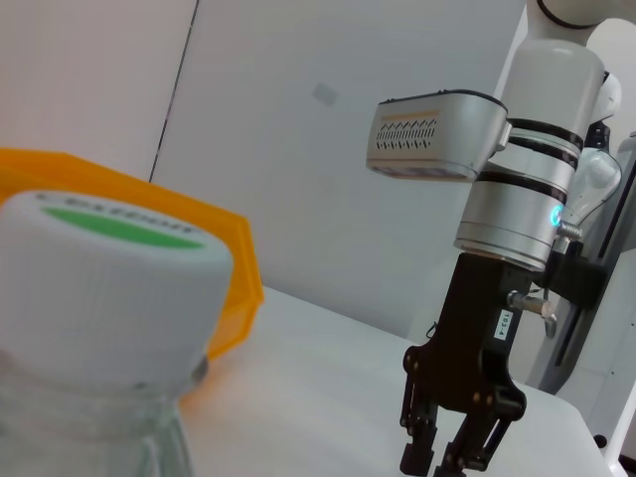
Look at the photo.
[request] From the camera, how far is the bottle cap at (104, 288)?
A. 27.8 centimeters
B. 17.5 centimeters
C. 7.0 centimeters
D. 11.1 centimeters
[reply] C
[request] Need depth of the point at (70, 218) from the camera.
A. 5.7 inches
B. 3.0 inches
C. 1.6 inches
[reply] B
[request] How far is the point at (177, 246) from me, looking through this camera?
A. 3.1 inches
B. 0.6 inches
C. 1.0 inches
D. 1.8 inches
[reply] A
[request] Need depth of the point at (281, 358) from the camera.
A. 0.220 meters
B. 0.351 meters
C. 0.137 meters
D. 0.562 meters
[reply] D
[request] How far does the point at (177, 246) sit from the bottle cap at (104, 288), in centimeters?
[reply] 1.2 centimeters.
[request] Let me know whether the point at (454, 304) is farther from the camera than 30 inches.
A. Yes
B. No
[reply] B
